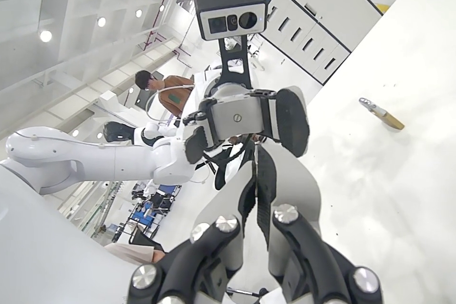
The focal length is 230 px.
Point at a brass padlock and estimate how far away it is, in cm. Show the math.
Location: (383, 114)
Edge pixels: (360, 97), (401, 129)
Size in pixels = √((401 − 360)² + (129 − 97)²) = 52 px
True size ≈ 6.9 cm
Distance from the camera = focal length × true size ÷ size in pixels = 230 × 6.9 ÷ 52 = 30.5 cm
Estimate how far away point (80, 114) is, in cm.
475.2
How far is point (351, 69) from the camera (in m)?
0.500
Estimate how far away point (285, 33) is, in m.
2.055
